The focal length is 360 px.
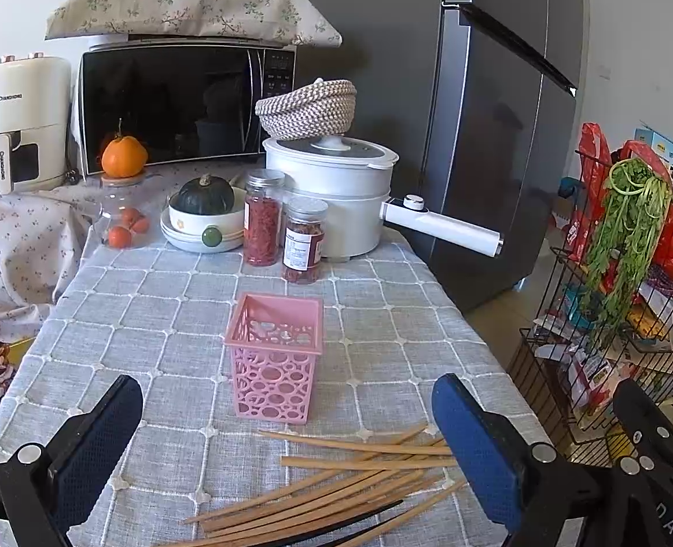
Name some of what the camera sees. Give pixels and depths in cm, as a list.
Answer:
- chopsticks (319, 497): 25.0 cm
- upright pink basket (275, 359): 27.6 cm
- tabletop (185, 294): 46.3 cm
- tall dark-grey fridge (433, 74): 62.7 cm
- microwave (185, 104): 59.3 cm

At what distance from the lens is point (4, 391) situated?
1.610 feet

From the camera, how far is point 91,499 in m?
0.059

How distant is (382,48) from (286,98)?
1.206ft

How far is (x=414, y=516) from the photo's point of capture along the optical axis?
24.1cm

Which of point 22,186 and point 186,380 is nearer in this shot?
point 186,380

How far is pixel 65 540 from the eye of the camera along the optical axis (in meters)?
0.036

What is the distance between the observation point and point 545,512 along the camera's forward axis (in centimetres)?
5.1

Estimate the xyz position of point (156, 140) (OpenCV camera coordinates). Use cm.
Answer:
(-34.0, -26.1, 59.3)

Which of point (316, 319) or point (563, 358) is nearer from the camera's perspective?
point (316, 319)

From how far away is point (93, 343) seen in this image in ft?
1.139

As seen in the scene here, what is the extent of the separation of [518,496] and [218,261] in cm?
55.1

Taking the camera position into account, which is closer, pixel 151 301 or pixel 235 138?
pixel 151 301

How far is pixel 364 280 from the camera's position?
22.15 inches

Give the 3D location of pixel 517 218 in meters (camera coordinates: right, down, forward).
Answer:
(0.562, -0.168, 0.989)

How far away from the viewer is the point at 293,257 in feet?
1.690

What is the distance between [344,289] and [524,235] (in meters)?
0.866

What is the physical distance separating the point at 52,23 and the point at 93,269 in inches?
17.00
